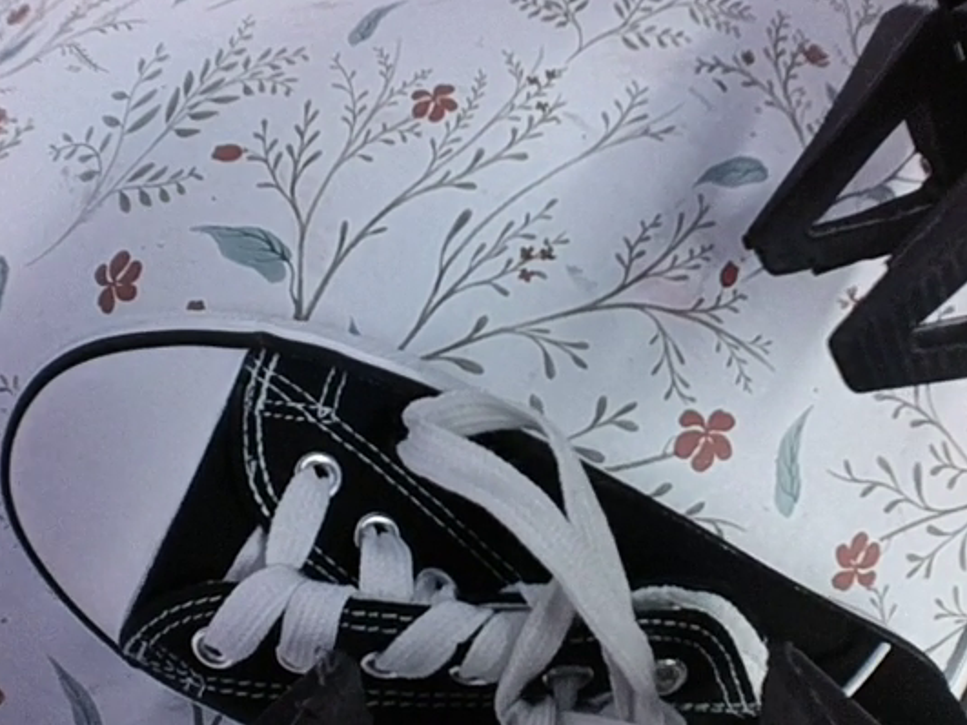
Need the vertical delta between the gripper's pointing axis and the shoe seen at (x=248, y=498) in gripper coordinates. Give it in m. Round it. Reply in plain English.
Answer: 0.02 meters up in the wrist view.
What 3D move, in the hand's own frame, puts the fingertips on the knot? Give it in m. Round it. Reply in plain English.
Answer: I'd say 0.01 meters left, 0.01 meters down and 0.00 meters back.
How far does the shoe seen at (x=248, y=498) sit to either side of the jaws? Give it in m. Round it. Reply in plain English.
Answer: Probably 0.06 meters left.
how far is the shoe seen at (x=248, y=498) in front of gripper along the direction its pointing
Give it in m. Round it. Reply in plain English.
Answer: 0.02 meters along the approach axis.
